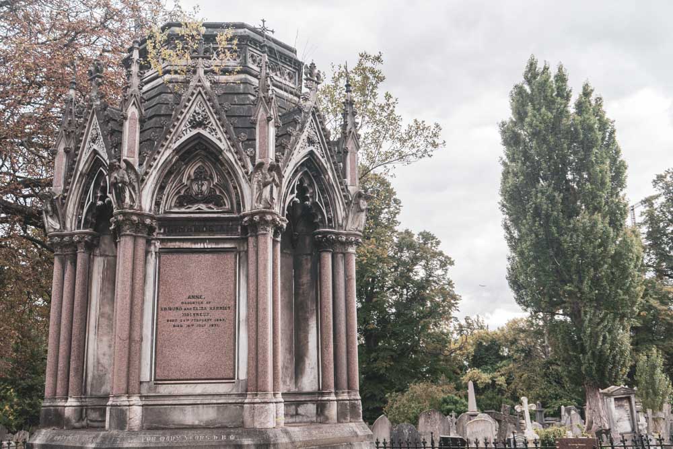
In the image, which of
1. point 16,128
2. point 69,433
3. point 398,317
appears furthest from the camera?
point 398,317

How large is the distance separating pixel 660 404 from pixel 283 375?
25.6 metres

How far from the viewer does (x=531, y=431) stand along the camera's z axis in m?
21.7

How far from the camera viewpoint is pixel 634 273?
28594 millimetres

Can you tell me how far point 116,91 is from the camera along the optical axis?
16078 mm

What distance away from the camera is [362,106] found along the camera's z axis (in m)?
21.1

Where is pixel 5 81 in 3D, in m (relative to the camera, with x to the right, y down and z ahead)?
(-8.21, -3.54, 14.98)

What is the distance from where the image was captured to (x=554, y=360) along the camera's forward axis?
3662 cm

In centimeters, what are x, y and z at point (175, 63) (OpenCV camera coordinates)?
(-285, -285, 1070)

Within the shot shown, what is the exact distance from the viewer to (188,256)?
938cm

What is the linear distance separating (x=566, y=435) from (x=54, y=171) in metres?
18.5

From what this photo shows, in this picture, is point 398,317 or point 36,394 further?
point 398,317

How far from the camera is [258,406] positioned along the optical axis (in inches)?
328

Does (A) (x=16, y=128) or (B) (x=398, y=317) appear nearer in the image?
(A) (x=16, y=128)

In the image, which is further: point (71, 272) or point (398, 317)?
point (398, 317)

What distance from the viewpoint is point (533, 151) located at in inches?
1264

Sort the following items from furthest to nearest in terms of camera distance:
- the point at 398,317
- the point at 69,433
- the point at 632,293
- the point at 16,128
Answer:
the point at 398,317 > the point at 632,293 > the point at 16,128 > the point at 69,433

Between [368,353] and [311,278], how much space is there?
81.7ft

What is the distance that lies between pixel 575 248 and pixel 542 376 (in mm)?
12040

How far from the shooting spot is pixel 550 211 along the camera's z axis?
30344 mm

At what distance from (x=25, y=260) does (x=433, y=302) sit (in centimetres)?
2370

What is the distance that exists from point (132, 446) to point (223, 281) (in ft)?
8.55

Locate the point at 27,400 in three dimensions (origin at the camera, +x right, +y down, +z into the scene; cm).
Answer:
(-1387, 791, 2709)
